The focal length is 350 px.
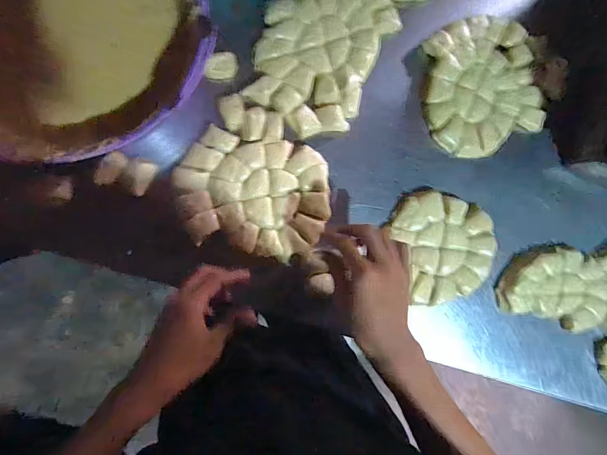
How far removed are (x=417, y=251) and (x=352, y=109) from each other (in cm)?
21.7

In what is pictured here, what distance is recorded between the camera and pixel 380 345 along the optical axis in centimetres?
36.3

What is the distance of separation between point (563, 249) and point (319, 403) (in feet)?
1.420

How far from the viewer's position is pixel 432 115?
49.8 cm

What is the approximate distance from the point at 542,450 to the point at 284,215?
6.224ft

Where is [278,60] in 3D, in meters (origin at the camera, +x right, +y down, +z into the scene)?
(-0.034, -0.224, 0.454)

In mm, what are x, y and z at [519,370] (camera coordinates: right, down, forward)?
(323, 211, 558)

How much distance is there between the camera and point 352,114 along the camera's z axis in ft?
1.579

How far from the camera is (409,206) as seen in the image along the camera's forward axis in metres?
0.499

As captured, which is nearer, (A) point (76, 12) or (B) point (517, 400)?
(A) point (76, 12)

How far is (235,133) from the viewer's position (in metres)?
0.448

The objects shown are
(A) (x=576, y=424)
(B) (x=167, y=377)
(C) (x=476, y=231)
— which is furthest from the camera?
(A) (x=576, y=424)

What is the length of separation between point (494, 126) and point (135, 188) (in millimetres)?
505

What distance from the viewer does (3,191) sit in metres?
0.407

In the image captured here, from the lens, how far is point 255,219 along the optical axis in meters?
0.452

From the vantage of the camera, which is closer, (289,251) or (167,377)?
(167,377)

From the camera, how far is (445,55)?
0.493m

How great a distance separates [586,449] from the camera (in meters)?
1.678

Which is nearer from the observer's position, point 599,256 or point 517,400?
point 599,256

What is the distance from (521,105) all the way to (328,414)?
0.499 m

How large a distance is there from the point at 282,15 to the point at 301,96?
0.367ft

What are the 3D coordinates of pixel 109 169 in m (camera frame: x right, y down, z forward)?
(-0.235, -0.071, 0.415)

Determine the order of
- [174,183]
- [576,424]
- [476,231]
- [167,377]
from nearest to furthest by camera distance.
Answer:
[167,377]
[174,183]
[476,231]
[576,424]
